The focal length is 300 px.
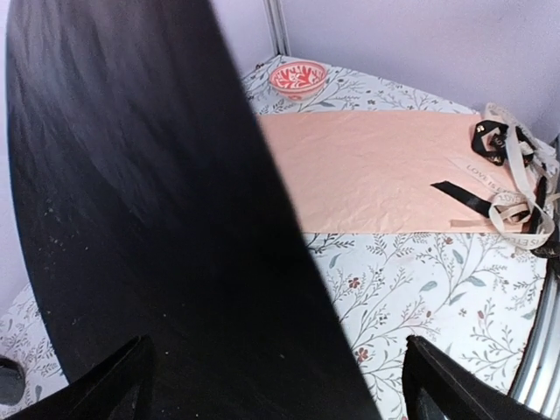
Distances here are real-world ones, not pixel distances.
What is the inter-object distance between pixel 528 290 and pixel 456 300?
11.4 cm

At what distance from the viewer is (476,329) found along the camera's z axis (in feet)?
0.91

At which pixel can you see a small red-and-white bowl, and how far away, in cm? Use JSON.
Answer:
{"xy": [297, 77], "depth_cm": 58.2}

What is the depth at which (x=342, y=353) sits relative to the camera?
29.8cm

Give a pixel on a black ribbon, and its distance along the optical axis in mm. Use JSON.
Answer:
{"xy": [468, 197], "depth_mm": 381}

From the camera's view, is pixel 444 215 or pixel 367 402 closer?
pixel 367 402

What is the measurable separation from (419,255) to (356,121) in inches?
10.88

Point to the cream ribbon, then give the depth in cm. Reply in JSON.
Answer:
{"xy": [525, 219], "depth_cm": 32.7}

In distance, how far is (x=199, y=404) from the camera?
11.10 inches

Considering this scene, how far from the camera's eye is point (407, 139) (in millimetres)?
468

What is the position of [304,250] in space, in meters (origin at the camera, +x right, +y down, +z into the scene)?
(0.036, 0.058, 0.384)

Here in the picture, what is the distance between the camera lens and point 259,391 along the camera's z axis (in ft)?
0.94

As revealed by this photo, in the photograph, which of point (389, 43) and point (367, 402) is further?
point (389, 43)

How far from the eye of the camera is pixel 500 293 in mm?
292

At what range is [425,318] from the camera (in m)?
0.30

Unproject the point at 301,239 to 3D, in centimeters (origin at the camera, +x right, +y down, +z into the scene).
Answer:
(3.2, 4.4, 39.4)

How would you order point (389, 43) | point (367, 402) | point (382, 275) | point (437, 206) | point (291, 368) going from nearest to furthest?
point (367, 402) → point (291, 368) → point (382, 275) → point (437, 206) → point (389, 43)

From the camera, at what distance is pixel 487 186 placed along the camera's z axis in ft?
1.26

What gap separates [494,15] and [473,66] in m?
0.12

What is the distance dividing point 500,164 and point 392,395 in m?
0.40
